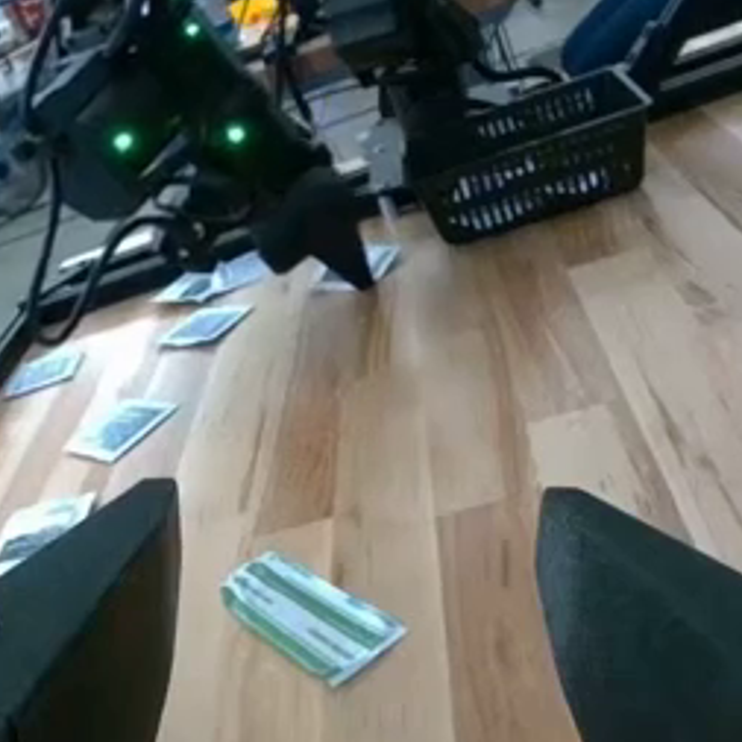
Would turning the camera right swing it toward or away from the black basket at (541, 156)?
Toward.

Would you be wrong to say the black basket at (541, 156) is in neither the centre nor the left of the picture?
No.

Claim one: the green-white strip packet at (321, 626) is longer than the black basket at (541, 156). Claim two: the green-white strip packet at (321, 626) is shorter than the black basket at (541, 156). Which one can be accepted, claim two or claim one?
Claim two.

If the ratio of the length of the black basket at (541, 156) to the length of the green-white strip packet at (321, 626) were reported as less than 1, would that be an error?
Yes.

